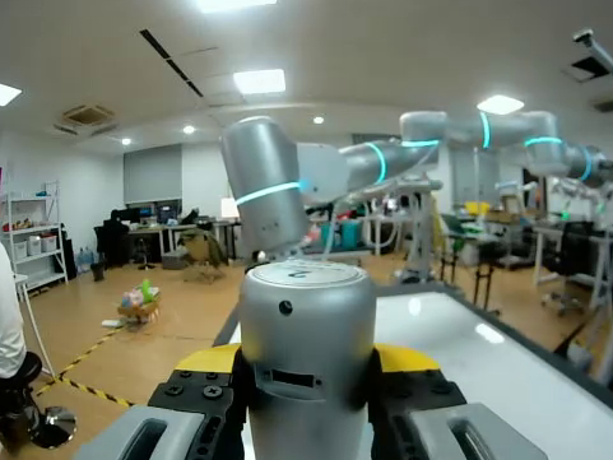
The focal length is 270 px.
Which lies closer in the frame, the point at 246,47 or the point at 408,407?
the point at 408,407

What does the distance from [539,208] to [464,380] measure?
5752 mm

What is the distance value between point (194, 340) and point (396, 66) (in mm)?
3514

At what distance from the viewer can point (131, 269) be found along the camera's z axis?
419.8 centimetres

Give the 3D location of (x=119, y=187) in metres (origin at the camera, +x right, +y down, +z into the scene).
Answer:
(-4.183, -0.936, 4.927)

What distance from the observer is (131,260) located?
4668 mm

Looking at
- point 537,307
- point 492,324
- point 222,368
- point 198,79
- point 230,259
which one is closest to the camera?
point 222,368

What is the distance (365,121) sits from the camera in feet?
14.833

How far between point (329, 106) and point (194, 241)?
9.249ft

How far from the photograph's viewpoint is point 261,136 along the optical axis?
1.177ft

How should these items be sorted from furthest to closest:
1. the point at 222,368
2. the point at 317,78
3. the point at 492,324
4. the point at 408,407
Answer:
the point at 317,78, the point at 492,324, the point at 222,368, the point at 408,407

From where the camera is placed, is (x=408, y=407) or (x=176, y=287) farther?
(x=176, y=287)

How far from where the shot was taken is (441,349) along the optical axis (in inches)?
17.47

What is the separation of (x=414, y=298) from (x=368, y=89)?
3426 mm

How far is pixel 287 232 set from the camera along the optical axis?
1.218 feet

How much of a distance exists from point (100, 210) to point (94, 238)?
591 millimetres

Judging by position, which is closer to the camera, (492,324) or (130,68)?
(492,324)

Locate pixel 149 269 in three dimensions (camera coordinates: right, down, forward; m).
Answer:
(-2.852, 0.716, 4.290)

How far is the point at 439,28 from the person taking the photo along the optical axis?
171.9 centimetres

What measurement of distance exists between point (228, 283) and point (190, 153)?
2.937m

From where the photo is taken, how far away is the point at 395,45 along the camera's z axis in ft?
7.062

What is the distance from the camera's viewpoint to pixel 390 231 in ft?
16.671

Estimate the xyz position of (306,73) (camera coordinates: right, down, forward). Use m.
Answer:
(-0.009, -1.891, 2.869)
